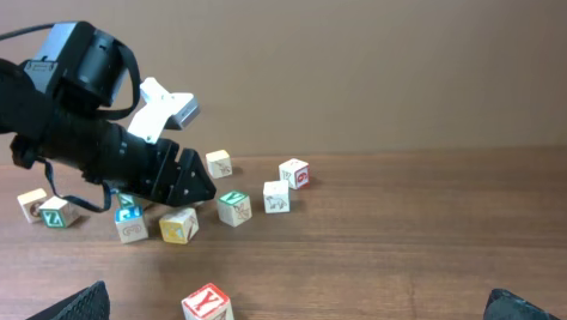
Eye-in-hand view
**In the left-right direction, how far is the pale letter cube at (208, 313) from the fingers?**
Left 0.070 metres

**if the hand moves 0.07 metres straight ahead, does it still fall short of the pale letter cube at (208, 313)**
Yes

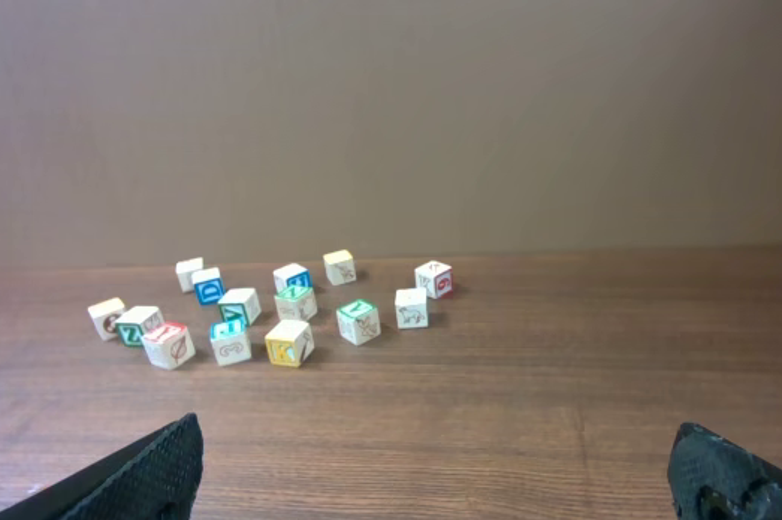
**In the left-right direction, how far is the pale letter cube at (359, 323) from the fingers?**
Left 0.076 metres

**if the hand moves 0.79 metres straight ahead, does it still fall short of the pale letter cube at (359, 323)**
No

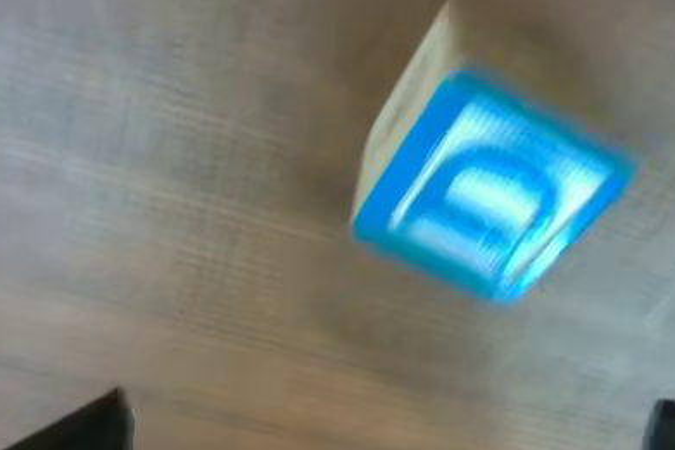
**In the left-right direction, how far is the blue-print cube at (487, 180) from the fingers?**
Right 0.014 metres

